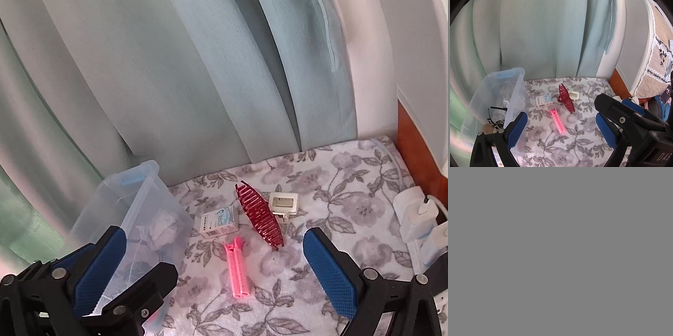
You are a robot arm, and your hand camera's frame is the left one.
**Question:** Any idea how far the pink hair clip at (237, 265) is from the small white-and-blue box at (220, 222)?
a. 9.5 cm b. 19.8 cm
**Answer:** a. 9.5 cm

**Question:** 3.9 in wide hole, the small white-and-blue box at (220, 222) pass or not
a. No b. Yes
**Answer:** b. Yes

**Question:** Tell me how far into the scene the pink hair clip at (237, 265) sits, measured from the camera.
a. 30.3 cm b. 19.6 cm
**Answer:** a. 30.3 cm

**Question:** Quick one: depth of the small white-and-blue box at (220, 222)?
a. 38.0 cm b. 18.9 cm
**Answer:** a. 38.0 cm

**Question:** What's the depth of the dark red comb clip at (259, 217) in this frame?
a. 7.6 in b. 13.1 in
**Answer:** b. 13.1 in

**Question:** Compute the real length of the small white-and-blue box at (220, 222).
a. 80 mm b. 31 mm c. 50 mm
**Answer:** a. 80 mm

